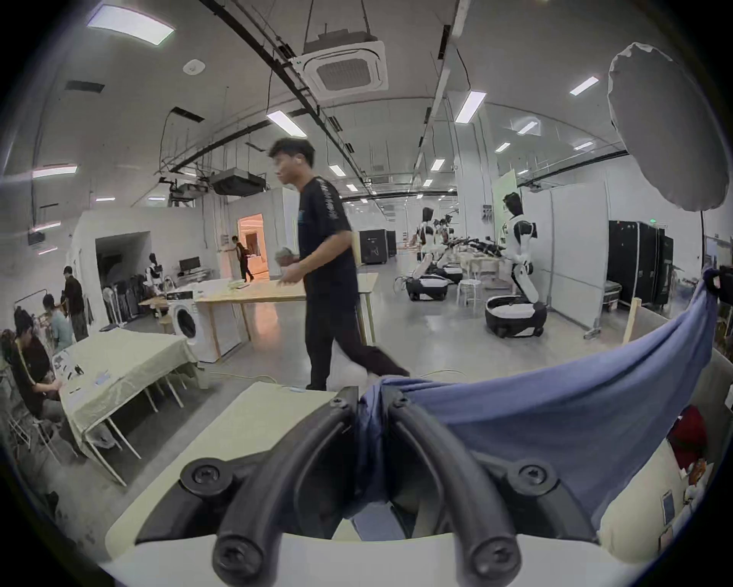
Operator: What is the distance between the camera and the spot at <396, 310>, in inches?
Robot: About 133.4 inches
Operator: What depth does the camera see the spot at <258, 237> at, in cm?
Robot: About 679.0 centimetres
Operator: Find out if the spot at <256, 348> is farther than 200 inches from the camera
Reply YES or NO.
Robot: NO
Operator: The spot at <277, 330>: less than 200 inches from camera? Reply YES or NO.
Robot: YES
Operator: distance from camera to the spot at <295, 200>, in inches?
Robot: About 267.1 inches
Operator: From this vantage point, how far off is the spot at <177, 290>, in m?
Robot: About 1.823 metres
